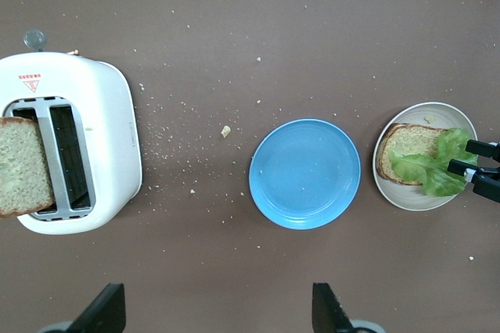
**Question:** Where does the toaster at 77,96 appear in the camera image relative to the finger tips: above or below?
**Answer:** above

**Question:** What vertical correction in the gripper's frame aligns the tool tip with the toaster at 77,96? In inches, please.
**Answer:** up 5.1 in

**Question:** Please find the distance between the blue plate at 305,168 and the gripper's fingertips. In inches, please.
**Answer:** approximately 16.9 in

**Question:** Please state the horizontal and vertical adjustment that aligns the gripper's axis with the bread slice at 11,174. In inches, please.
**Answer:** left 9.1 in and up 1.7 in

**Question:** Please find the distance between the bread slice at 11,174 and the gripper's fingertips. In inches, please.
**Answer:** approximately 11.5 in

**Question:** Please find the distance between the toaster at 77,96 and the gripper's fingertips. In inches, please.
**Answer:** approximately 12.1 in

